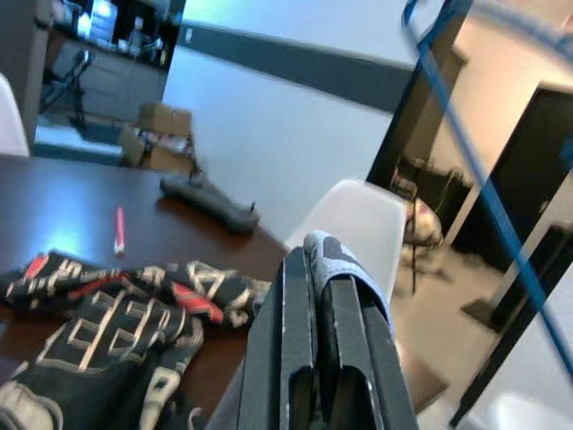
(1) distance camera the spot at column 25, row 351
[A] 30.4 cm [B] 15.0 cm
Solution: A
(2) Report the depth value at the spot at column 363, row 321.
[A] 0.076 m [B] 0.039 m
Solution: A
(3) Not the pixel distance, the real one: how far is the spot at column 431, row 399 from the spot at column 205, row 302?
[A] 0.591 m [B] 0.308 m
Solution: B
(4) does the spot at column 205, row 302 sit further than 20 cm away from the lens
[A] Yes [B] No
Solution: A
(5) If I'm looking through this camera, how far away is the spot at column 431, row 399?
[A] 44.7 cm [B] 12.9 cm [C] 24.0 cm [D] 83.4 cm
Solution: A
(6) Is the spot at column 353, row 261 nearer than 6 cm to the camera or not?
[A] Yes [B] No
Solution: B
